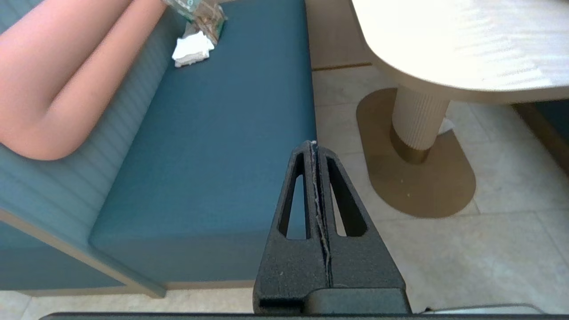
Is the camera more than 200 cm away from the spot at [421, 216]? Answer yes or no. no
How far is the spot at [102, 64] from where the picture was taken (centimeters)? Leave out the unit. 66.6
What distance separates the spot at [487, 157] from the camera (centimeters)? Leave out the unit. 114.8
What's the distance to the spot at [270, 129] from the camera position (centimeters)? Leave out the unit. 74.7
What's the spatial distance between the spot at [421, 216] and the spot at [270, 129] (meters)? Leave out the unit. 0.653
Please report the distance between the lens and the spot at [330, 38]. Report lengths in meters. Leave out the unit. 1.533
